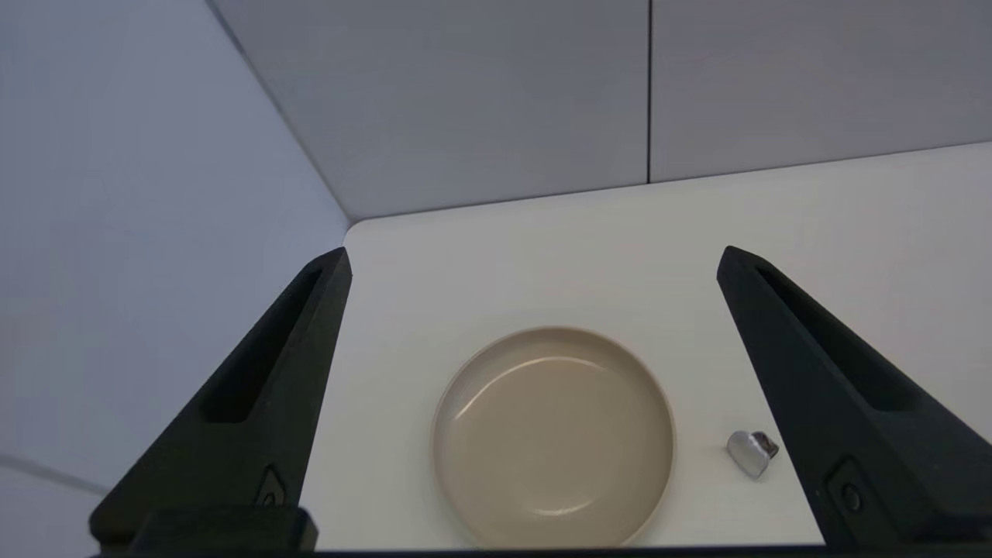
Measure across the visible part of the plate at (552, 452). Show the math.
Real size ≈ 21.1 cm
Edge pixels: (432, 437), (674, 437)
Size in the image = 674 - 432 = 242 px
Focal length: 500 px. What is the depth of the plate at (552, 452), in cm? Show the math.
Depth = focal length × real size / size in the image = 500 × 21.1 / 242 = 43.6 cm
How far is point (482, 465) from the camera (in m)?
0.451
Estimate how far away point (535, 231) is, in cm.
62.7
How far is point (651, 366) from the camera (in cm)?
48.2
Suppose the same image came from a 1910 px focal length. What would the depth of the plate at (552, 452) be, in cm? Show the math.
Depth = focal length × real size / size in the image = 1910 × 21.1 / 242 = 166.5 cm
